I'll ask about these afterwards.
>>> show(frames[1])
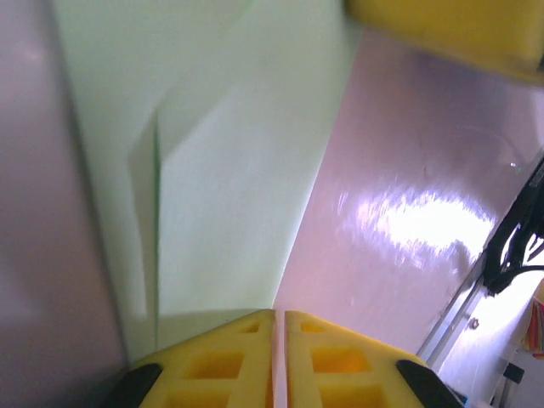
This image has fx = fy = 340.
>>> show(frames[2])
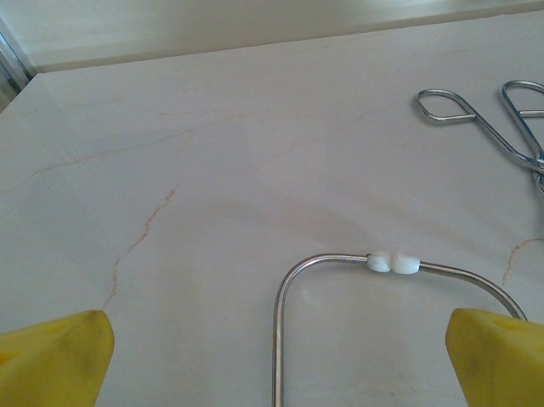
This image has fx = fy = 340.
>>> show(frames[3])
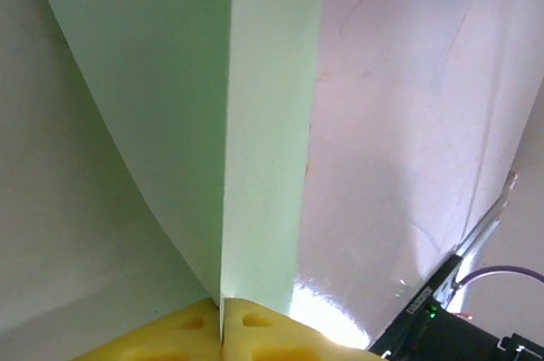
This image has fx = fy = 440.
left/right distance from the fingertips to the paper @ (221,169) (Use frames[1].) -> left by 1.2 cm
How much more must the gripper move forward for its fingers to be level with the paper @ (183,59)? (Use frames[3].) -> 1.8 cm
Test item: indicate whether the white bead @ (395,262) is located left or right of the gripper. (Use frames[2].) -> right
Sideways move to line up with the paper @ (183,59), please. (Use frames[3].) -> left by 0.8 cm
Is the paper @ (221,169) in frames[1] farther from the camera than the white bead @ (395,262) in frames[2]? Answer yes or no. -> no
